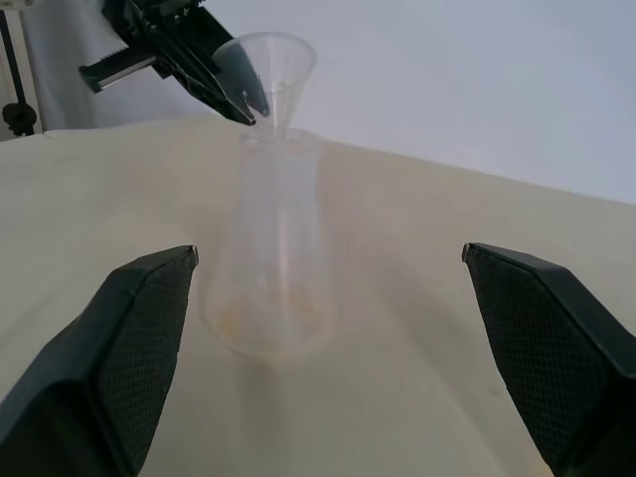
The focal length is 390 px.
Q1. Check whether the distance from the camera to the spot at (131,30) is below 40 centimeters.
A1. yes

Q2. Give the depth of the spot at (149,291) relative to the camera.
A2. Somewhere near 7.1 centimeters.

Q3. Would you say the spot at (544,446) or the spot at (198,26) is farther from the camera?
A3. The spot at (198,26).

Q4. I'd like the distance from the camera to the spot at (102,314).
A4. It's 6.3 centimeters away.

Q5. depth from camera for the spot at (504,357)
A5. The depth is 8.1 centimeters.

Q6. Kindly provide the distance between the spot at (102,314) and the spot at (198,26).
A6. About 18.9 centimeters.

